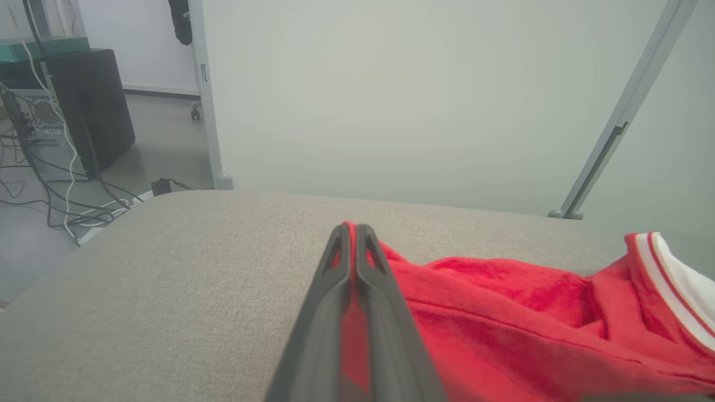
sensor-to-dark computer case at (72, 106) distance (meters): 0.920
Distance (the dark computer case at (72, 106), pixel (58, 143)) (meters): 0.137
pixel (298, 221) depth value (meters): 0.363
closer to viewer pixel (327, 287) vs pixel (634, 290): pixel (327, 287)
